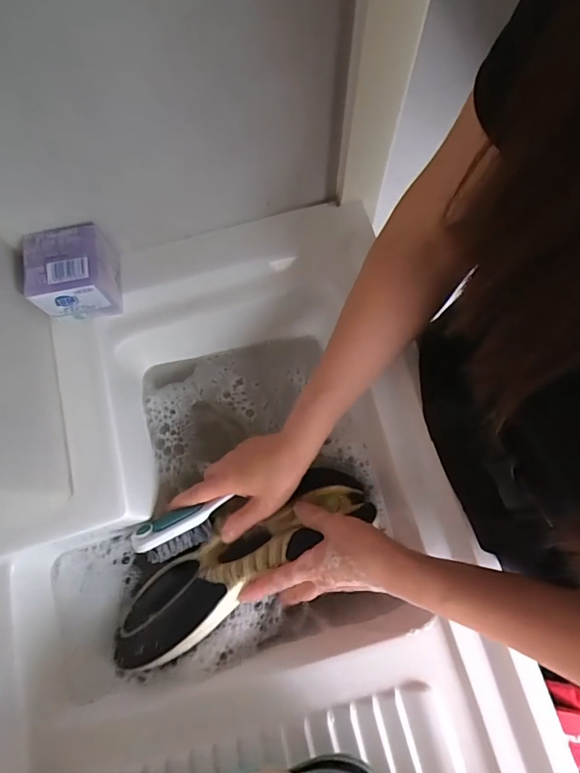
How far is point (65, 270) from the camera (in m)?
0.427
